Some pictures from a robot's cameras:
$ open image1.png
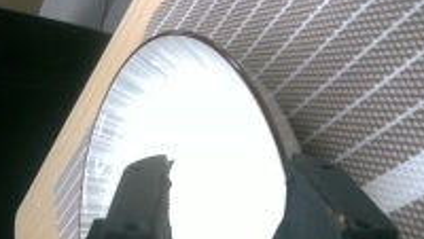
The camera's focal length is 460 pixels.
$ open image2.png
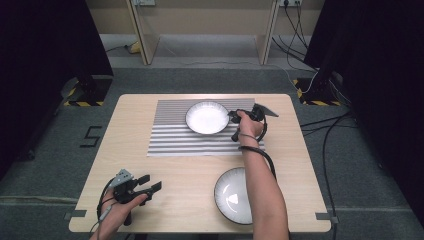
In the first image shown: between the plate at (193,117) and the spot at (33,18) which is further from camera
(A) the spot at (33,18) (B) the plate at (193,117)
(A)
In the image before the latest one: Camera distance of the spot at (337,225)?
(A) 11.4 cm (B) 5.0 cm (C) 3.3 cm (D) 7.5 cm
(D)
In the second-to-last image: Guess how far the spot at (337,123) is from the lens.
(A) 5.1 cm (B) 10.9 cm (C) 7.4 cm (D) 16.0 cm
(D)
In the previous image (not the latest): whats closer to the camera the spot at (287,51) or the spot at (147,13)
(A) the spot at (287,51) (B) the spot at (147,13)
(A)
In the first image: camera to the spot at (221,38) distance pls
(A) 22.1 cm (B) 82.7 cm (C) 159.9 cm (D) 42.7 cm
(A)
